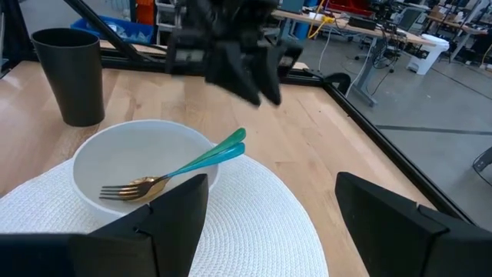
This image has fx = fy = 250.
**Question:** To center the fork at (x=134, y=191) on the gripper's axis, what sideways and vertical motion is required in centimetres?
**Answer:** 14.3 centimetres to the left, 10.4 centimetres down

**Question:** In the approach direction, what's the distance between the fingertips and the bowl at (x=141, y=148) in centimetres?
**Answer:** ~20.1 centimetres

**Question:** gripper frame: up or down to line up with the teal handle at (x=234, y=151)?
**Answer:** down

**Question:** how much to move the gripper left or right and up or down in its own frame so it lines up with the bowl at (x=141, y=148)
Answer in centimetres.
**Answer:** 14.8 centimetres to the left, 6.8 centimetres down

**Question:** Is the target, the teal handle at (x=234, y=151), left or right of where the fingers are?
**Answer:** left

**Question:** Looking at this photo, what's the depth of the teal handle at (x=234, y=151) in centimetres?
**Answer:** ~28.3 centimetres

